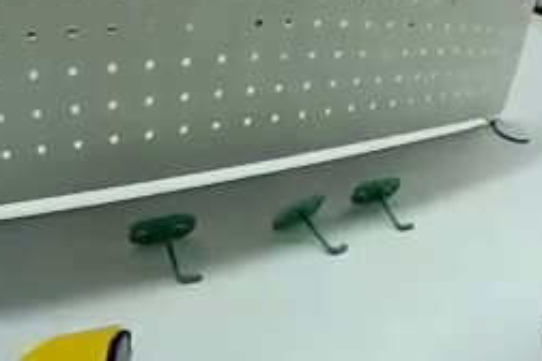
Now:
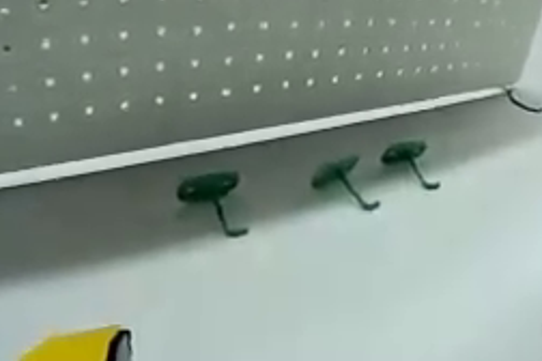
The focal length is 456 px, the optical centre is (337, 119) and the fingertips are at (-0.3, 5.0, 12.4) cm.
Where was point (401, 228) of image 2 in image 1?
[374, 268]
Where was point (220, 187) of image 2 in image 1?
[174, 229]
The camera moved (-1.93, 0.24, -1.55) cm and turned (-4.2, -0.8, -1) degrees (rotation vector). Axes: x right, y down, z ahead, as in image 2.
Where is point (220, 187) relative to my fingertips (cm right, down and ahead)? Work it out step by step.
Match in image 1: (174, 229)
Lens distortion: too large to triangulate
Depth ≈ 29.9 cm
Right of the camera ≈ -7.9 cm
Down from the camera ≈ 4.6 cm
From the fingertips = (right, down, depth) − fingertips = (-7.9, 4.6, 29.9) − (-0.3, 5.0, 12.4) = (-7.6, -0.4, 17.5) cm
Between the fingers? no
